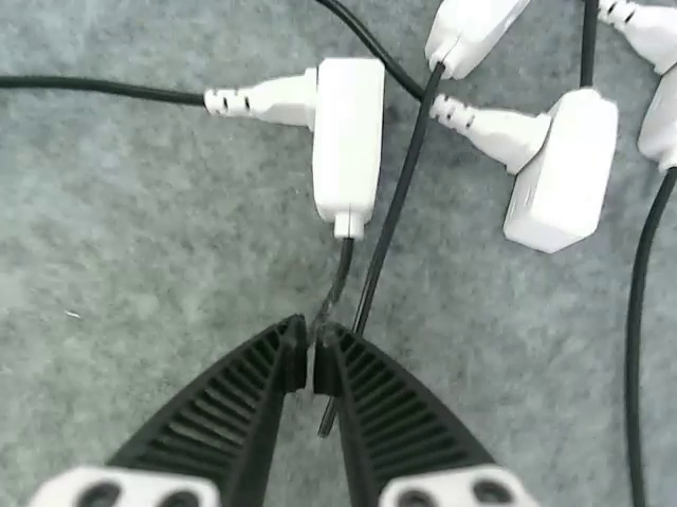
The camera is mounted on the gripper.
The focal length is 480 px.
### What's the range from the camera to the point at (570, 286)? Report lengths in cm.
Roughly 17 centimetres.

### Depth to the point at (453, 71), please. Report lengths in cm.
I'd estimate 17 centimetres.

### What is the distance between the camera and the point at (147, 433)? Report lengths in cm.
Estimated at 9 centimetres.

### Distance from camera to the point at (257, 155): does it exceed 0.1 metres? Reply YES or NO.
YES.

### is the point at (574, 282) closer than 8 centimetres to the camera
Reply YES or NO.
NO.

